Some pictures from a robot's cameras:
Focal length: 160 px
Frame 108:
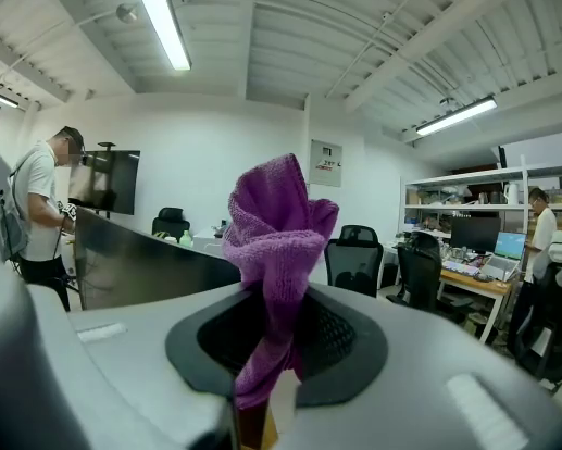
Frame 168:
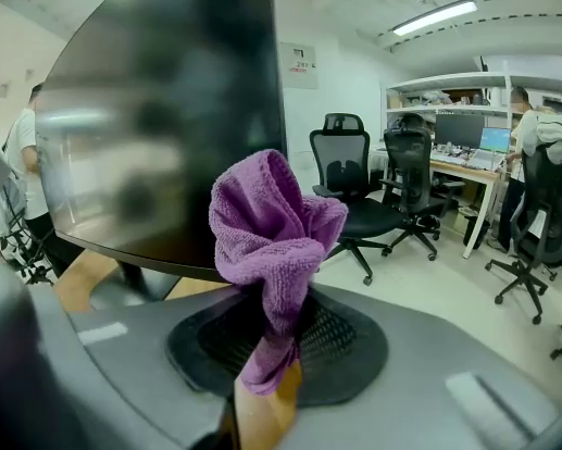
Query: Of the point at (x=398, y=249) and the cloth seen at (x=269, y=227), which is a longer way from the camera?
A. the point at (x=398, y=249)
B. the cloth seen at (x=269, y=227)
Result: A
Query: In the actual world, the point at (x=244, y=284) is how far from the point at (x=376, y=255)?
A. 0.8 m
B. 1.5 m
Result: B
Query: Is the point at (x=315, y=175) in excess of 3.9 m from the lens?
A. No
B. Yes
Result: A
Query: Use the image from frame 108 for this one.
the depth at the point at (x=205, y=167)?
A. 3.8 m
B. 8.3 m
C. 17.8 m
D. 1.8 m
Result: D
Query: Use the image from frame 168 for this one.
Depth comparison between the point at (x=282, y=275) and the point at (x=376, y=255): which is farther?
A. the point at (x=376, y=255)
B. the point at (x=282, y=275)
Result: A
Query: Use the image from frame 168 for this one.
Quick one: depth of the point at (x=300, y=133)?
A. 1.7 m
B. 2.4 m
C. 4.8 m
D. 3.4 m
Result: A
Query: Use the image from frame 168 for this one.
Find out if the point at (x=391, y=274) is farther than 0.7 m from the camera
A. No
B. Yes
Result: B
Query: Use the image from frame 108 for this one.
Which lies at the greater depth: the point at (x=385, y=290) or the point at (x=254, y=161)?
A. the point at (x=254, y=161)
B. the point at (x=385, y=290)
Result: B
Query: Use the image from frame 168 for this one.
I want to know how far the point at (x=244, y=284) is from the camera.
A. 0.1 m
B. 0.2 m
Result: A
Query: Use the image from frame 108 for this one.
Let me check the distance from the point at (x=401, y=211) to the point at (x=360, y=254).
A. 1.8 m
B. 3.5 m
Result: A
